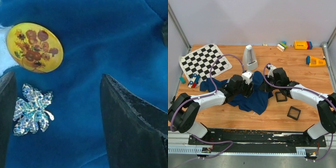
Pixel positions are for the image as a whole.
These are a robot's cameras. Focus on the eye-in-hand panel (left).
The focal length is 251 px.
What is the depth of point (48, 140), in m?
0.196
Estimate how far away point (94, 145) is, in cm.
19.1
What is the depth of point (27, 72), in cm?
19.6
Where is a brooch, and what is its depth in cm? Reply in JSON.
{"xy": [35, 47], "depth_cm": 18.5}
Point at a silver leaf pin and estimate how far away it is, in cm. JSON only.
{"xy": [32, 109], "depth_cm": 19.6}
